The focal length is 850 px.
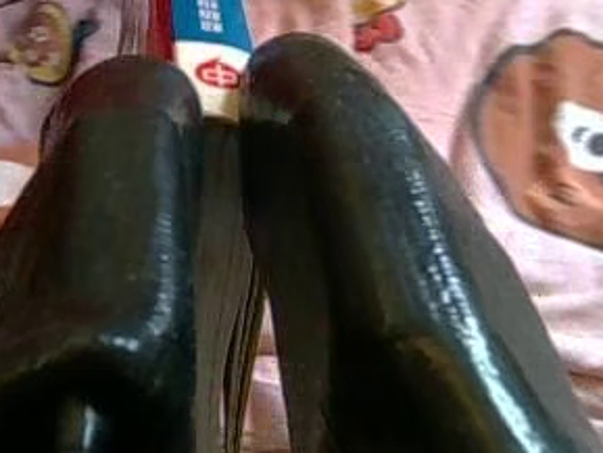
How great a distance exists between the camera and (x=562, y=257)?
1.579 feet

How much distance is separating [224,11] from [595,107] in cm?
54.2

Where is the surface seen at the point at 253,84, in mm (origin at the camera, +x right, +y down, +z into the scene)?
(-5, -15, 90)

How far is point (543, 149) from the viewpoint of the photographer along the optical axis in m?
0.58

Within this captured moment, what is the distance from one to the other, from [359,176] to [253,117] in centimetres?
2.5

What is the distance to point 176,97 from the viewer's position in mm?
76

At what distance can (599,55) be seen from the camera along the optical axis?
2.110 feet

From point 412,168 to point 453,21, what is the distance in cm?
62.4

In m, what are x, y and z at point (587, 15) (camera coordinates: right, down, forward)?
(0.223, -0.166, 0.672)

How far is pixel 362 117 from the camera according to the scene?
7.3 cm

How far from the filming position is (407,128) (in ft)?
0.24

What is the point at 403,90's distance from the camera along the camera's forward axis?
609mm

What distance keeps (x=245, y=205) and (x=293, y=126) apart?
21 mm

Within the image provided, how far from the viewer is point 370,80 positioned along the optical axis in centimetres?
8.0

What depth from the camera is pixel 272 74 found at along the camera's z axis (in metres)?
0.09

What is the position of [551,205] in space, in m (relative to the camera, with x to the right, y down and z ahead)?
(0.153, -0.014, 0.544)
